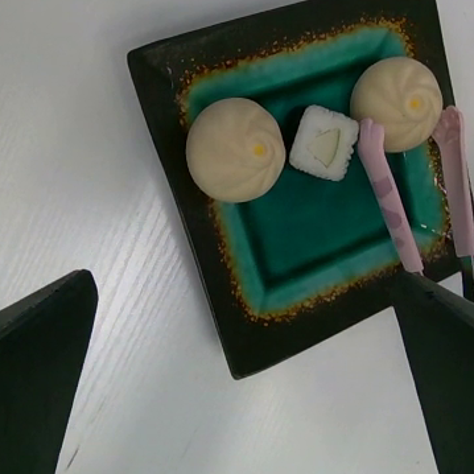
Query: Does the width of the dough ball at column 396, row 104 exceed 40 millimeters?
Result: yes
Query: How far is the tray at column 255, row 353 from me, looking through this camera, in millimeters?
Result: 324
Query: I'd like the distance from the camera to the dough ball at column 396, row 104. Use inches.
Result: 12
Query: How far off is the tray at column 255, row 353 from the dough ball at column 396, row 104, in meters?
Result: 0.18
